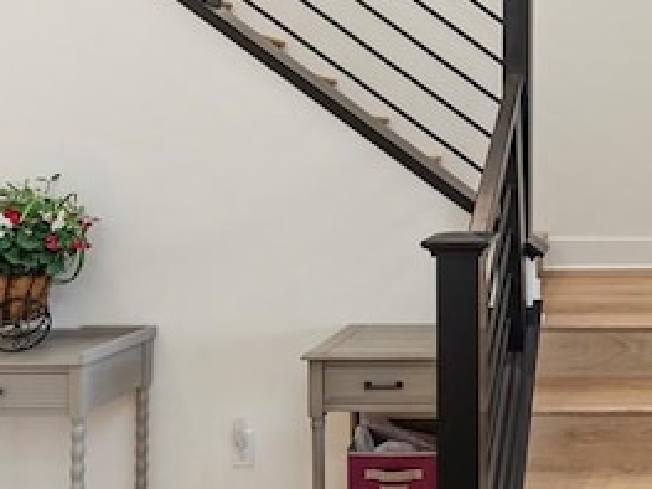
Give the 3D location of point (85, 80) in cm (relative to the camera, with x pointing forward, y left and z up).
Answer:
(353, 82, 57)

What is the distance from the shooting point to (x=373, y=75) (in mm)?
4364

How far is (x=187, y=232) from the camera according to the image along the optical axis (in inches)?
138

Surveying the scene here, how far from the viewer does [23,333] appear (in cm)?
337

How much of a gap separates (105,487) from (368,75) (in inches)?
77.9

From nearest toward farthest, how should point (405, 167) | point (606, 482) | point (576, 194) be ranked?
1. point (606, 482)
2. point (405, 167)
3. point (576, 194)

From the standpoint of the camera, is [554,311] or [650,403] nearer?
[650,403]

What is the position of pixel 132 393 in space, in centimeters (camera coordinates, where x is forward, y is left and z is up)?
(354, 63, -49)

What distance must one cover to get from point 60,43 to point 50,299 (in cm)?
89

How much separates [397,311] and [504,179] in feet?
3.00

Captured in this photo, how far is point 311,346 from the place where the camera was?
3444mm

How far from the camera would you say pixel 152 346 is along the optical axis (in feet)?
11.7

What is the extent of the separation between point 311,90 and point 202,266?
72cm

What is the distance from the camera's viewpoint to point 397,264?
3357 mm

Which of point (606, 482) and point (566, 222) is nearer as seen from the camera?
point (606, 482)

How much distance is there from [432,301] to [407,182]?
42cm

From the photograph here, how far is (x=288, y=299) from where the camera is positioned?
11.3 ft

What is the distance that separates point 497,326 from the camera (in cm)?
251

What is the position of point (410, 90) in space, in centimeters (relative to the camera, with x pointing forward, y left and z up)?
(432, -38, 69)

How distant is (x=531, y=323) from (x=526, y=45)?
91 cm

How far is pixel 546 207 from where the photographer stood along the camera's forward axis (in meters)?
4.35

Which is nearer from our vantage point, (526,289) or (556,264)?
(526,289)

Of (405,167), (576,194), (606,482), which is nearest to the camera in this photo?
(606,482)
